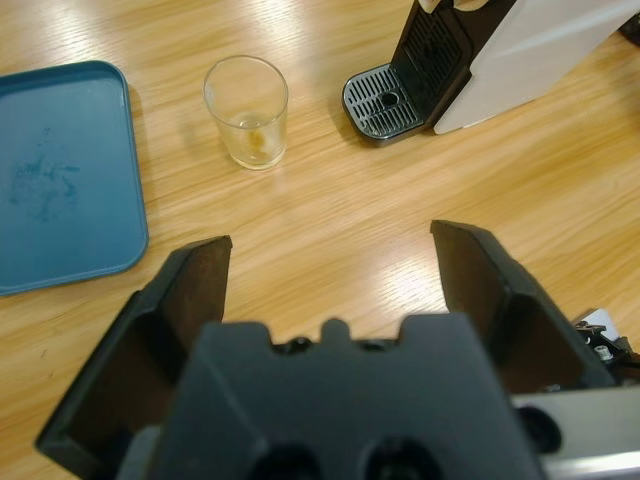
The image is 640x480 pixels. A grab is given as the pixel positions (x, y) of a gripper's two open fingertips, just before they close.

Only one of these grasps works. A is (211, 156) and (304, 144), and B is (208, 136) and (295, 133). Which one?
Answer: B

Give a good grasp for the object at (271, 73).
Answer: [[200, 110], [295, 99]]

